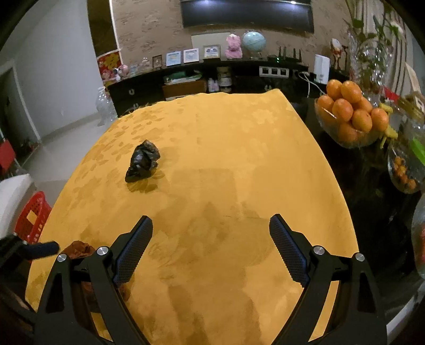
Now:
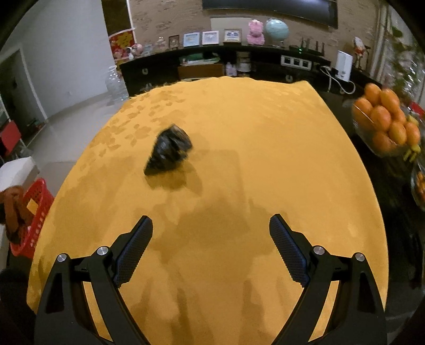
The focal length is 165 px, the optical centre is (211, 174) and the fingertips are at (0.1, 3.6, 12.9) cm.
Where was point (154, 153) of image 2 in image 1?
[132, 164]
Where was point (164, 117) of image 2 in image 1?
[145, 135]
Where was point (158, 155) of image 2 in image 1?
[135, 165]
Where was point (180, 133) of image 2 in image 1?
[151, 146]
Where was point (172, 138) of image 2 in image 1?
[145, 151]
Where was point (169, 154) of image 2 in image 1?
[143, 164]
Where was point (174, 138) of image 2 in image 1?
[147, 151]
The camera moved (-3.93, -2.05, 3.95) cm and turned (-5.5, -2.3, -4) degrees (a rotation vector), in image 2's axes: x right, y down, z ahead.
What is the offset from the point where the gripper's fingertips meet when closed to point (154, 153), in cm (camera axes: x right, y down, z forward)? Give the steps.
Match in image 1: (132, 164)
Lens distortion: too large to triangulate
Depth ≈ 19.7 cm
Right of the camera ≈ -7.1 cm
Down from the camera ≈ -2.6 cm
Offset = (right, down, depth) − fingertips = (-7.1, -2.6, 19.7) − (0.1, 3.6, 12.9) = (-7.2, -6.2, 6.8) cm
Is that point where the fingertips would close? no
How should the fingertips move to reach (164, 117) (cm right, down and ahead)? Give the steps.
Match in image 1: (145, 135)
Lens distortion: too large to triangulate
Depth ≈ 31.4 cm
Right of the camera ≈ -9.6 cm
Down from the camera ≈ -11.6 cm
Offset = (right, down, depth) − fingertips = (-9.6, -11.6, 31.4) − (0.1, 3.6, 12.9) = (-9.7, -15.2, 18.5) cm
Is that point where the fingertips would close? no
